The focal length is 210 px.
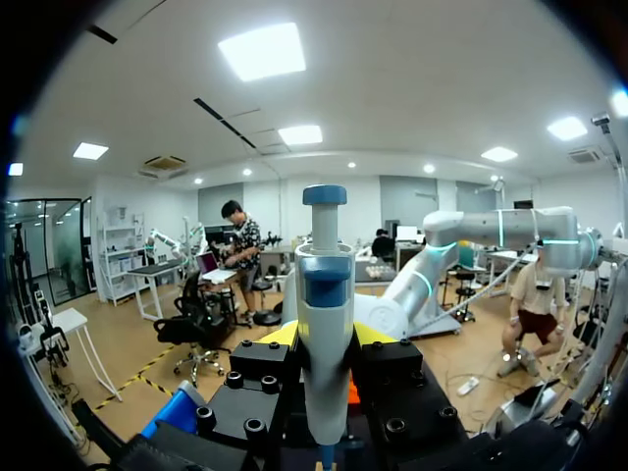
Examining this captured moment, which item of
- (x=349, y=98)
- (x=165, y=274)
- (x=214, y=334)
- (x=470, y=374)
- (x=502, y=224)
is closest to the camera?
(x=502, y=224)

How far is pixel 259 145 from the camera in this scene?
3.127 m

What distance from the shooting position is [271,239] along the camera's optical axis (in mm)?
4493

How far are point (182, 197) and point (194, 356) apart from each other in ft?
16.880

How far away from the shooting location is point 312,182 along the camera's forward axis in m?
5.234

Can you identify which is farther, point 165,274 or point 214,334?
point 165,274

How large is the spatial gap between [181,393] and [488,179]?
6.729 meters

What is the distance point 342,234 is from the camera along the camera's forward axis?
17.539 feet

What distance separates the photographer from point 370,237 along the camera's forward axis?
534.3 centimetres

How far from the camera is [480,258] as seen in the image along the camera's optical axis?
11.409 feet

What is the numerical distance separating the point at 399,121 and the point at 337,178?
2.983 meters

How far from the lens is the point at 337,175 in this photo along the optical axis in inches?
205.73

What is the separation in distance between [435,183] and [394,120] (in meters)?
3.555

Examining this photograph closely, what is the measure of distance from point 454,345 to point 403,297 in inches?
78.99

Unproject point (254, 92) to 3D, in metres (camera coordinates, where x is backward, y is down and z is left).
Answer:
(-1.599, -1.546, 0.703)

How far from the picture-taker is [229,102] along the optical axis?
1.679m

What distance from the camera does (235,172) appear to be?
4248mm

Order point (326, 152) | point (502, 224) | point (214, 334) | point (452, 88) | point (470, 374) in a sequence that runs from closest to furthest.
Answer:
point (502, 224) < point (470, 374) < point (452, 88) < point (214, 334) < point (326, 152)

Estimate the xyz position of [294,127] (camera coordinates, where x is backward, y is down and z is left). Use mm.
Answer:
(-2570, -1667, 413)

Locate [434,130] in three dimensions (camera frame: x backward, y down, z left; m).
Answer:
(-2.451, -1.712, -1.638)

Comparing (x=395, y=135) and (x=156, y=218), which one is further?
(x=156, y=218)

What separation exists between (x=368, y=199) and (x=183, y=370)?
204.63 inches

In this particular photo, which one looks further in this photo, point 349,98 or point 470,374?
point 349,98
